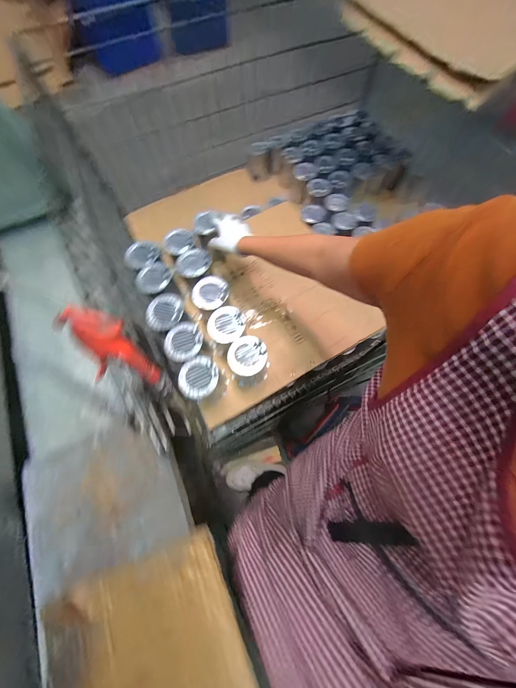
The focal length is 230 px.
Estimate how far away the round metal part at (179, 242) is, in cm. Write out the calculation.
Opposite edges: (163, 242), (195, 242)
Real span: about 8.8 cm
Span in the image = 195 - 163 = 32 px
Distance from the camera = focal length * real span / span in the image = 230 * 8.8 / 32 = 63.3 cm
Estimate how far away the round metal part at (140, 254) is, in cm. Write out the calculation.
Opposite edges: (124, 255), (160, 255)
Real span: about 9.9 cm
Span in the image = 160 - 124 = 36 px
Distance from the camera = focal length * real span / span in the image = 230 * 9.9 / 36 = 63.2 cm
